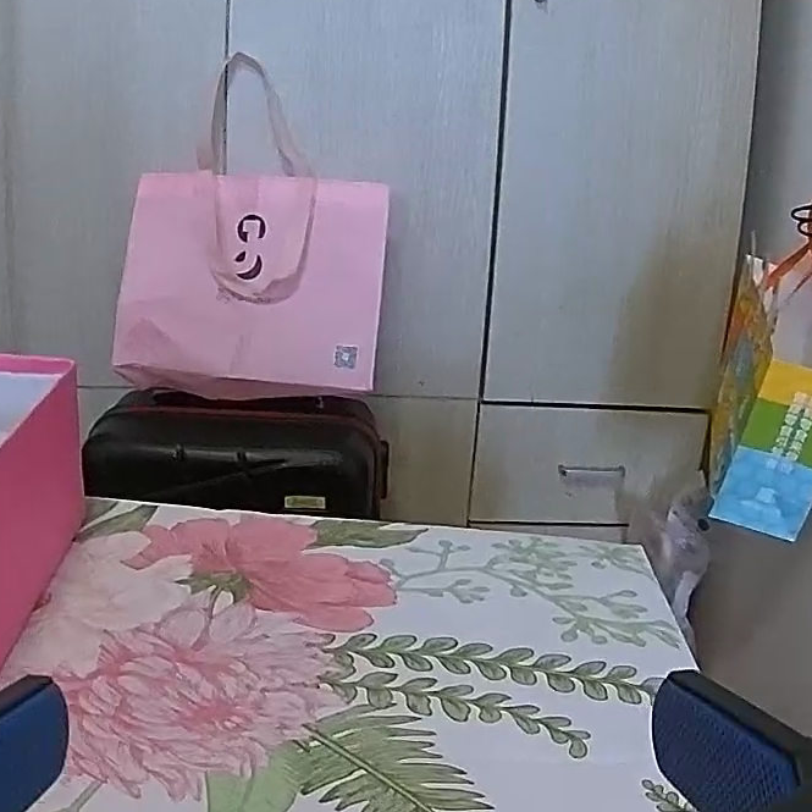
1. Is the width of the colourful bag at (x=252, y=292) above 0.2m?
Yes.
